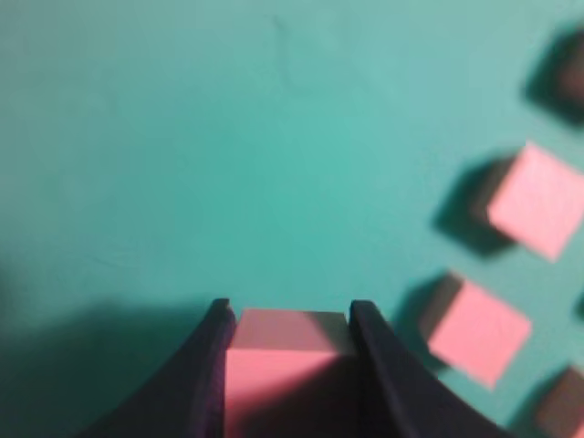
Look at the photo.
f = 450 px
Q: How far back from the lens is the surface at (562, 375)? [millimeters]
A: Approx. 208 millimeters.
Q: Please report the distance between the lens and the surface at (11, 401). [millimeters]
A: Approx. 232 millimeters.
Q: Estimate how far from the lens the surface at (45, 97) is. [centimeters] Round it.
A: Approx. 22 centimeters.
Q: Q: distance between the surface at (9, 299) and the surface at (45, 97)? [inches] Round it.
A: Approx. 4 inches.
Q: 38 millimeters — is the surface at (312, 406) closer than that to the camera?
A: No.
